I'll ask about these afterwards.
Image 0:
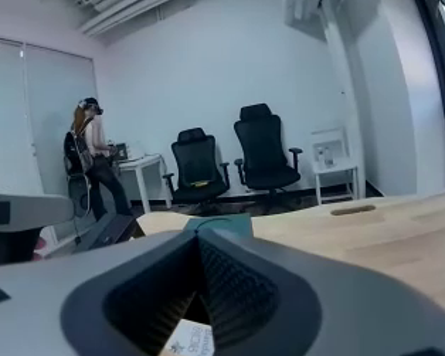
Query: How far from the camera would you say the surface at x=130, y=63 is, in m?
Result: 2.60 m
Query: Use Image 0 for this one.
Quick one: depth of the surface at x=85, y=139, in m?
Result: 1.95 m
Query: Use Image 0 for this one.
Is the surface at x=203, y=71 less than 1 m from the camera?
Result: no
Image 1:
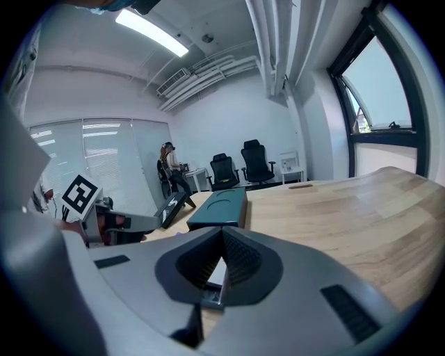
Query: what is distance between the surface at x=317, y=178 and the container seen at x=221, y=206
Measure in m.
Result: 1.99 m
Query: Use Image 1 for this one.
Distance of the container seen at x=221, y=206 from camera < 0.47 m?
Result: yes
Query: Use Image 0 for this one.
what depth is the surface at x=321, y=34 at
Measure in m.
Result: 1.94 m
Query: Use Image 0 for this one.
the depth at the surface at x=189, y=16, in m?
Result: 2.22 m
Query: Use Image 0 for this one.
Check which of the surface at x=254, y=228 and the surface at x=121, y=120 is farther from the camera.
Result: the surface at x=121, y=120
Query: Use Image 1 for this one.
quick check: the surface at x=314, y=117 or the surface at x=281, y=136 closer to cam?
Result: the surface at x=314, y=117
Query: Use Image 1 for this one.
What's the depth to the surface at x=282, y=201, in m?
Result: 0.37 m
